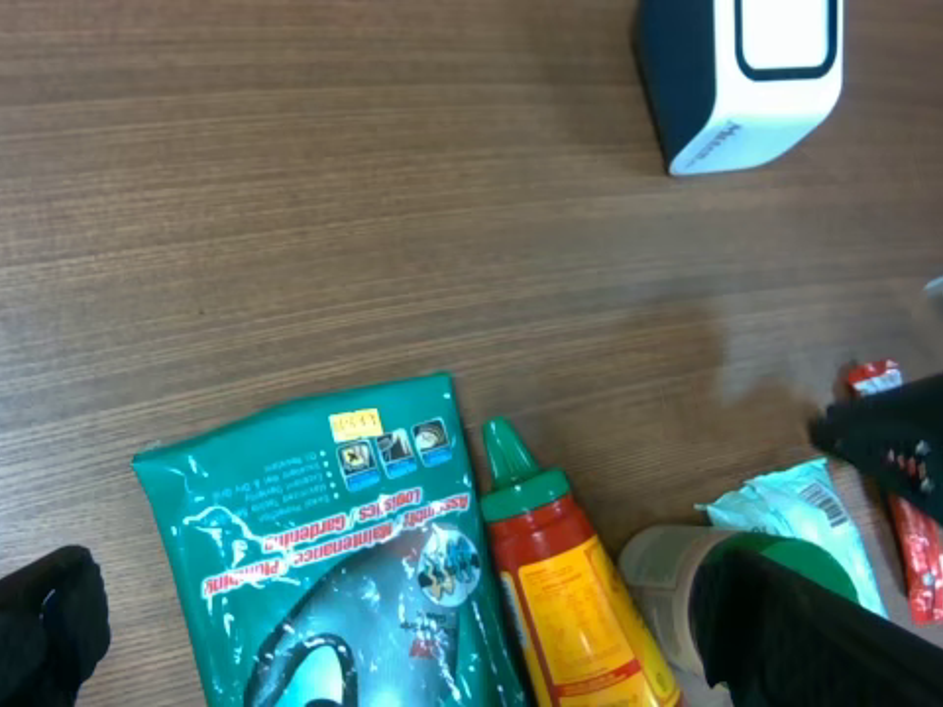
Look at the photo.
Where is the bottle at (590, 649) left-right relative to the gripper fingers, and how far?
Right: 0.073 meters
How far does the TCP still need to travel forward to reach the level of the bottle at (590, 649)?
0.106 meters
